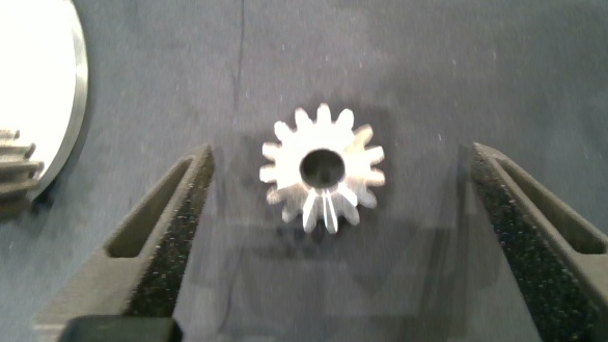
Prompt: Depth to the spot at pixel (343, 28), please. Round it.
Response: roughly 5 inches

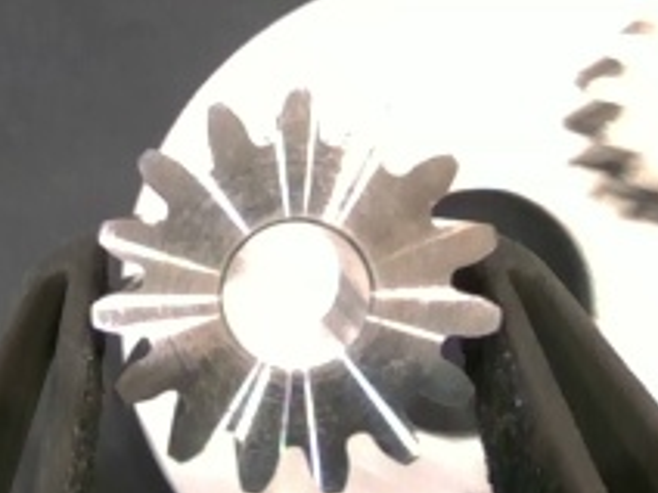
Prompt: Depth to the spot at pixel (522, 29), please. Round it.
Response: roughly 8 inches

